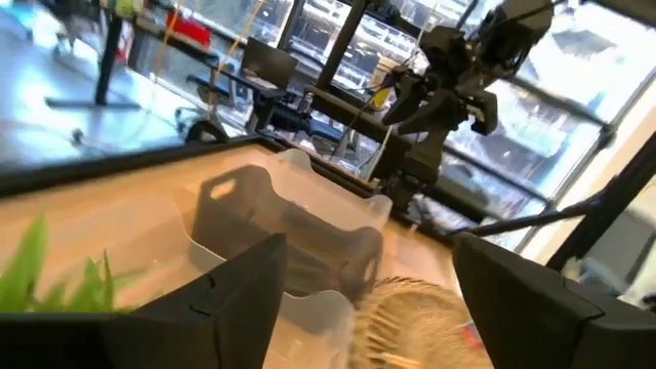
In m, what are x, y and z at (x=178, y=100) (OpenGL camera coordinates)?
(-1.591, 0.912, -3.455)

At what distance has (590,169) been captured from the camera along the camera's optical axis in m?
3.19

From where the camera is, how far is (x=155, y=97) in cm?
347.2

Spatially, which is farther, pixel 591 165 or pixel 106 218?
pixel 591 165

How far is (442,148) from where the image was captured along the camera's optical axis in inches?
28.33

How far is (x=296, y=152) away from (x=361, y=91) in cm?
82.4

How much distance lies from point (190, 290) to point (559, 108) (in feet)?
13.36

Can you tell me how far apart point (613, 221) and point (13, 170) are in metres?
0.93

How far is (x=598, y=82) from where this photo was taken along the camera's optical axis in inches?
123.36

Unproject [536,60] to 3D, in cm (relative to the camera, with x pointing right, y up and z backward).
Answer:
(200.4, 124.0, -320.4)

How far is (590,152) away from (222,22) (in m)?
4.00

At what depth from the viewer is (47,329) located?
3.6 cm

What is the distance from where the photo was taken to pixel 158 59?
3.41 metres

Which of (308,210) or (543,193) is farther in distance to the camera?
(543,193)

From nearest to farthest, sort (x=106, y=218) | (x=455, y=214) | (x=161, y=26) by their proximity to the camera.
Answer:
(x=106, y=218)
(x=455, y=214)
(x=161, y=26)

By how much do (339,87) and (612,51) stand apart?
129.71 inches

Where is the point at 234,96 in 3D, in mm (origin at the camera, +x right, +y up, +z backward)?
(-923, 871, -3161)

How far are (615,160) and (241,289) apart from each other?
383.1cm

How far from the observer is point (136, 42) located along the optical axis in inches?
133.85

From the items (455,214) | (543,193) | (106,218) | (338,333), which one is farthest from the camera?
(543,193)

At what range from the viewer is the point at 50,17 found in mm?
3394

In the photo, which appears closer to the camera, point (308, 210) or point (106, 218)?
point (106, 218)

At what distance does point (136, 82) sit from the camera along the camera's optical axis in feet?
11.53
